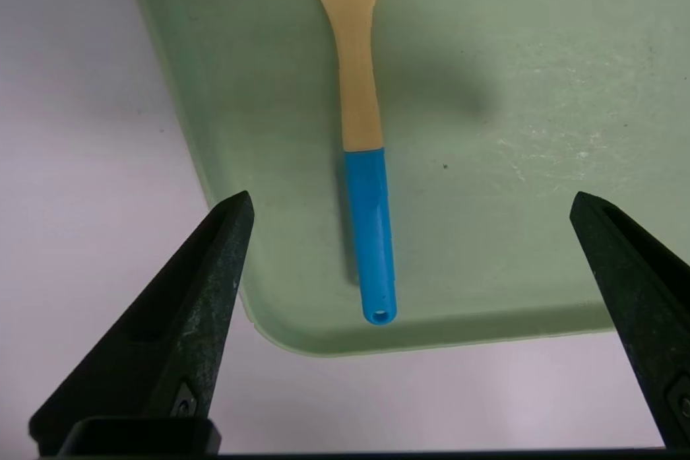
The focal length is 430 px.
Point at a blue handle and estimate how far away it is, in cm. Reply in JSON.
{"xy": [364, 162], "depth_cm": 14.7}
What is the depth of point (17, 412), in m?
0.238
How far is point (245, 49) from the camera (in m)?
0.139
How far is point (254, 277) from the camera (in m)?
0.187
